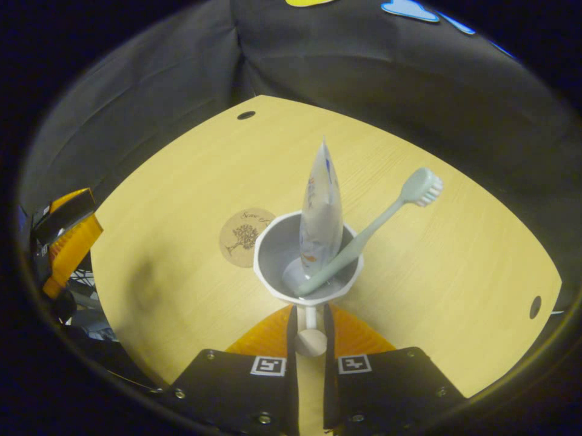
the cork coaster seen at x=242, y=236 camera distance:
27.2 cm
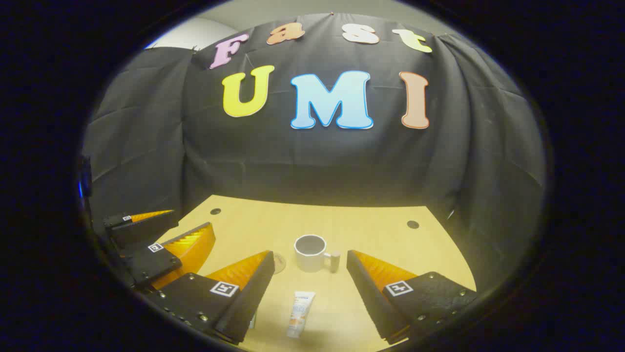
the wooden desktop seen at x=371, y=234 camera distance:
49.7 cm
